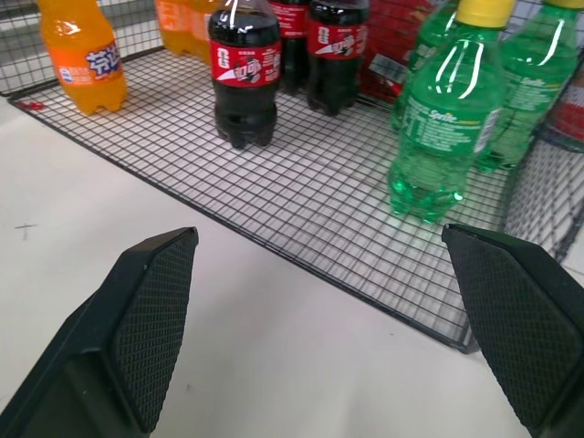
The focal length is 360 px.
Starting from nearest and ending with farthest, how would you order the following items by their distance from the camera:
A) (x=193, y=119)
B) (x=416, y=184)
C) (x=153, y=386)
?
(x=153, y=386), (x=416, y=184), (x=193, y=119)

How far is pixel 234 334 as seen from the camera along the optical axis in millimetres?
212

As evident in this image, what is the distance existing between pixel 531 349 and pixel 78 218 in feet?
0.947

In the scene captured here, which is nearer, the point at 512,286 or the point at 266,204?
the point at 512,286

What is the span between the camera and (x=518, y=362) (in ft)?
0.228

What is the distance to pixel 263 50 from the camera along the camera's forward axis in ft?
0.949

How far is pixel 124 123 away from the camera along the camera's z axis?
0.369m

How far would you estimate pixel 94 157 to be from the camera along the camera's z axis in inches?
12.76

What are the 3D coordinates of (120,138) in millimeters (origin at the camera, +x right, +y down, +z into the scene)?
(-162, -77, 349)

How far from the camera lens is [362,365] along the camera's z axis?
20.5cm

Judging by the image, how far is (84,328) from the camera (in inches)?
2.29

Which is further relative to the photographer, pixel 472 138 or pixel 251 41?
pixel 251 41

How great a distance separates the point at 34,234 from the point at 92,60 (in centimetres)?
18.1

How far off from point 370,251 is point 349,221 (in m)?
0.035

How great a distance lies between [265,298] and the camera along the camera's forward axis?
23.3cm

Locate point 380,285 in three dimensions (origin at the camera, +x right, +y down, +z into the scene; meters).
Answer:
(0.065, 0.047, 0.249)

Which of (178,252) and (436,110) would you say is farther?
(436,110)

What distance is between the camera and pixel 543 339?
0.207 ft

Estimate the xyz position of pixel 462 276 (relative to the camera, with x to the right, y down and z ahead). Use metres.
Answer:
(0.045, 0.015, 0.091)

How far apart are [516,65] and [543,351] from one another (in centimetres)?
31.0

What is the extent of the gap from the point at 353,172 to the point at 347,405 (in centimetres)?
21.3

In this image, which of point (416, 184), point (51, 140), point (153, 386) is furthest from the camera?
point (51, 140)

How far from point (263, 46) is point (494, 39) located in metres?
0.164
